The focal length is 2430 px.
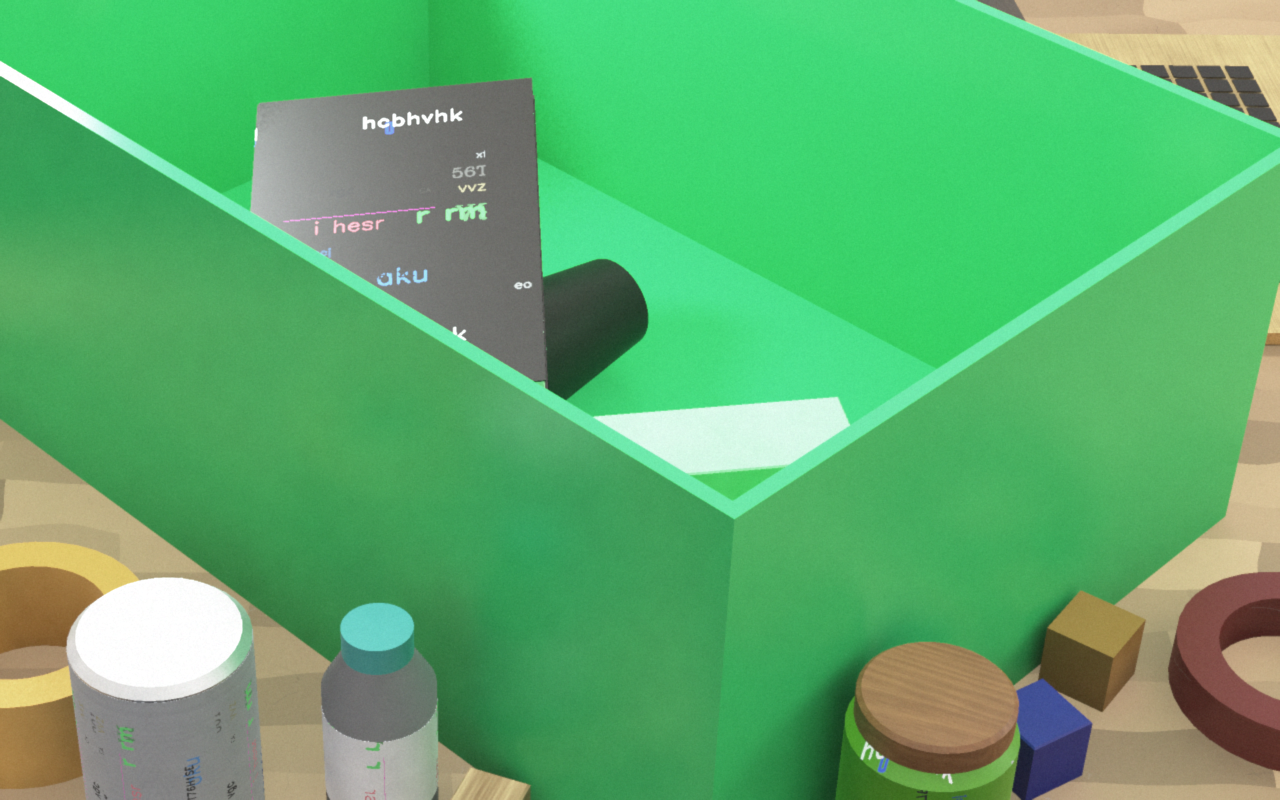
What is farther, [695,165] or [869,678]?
[695,165]

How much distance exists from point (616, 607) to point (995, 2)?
62.2 centimetres

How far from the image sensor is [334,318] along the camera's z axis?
1.008 meters

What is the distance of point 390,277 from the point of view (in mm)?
1241

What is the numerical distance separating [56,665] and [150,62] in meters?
0.401

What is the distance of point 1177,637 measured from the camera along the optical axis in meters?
1.132

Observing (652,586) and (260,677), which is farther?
(260,677)

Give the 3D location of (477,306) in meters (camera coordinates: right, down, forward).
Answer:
(-0.082, -0.047, 1.224)

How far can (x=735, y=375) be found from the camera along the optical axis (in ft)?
4.352

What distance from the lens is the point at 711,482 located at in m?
1.134

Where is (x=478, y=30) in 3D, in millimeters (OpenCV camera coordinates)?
(-99, -227, 1497)

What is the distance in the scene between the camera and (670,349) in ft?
4.410

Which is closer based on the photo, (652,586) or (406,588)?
(652,586)

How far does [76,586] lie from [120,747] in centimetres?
15.5

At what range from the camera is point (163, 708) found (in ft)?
3.135

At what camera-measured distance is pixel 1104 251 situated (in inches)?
48.08

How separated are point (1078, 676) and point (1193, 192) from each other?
240mm

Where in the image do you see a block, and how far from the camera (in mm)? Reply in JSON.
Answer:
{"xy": [1091, 650], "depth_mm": 1110}
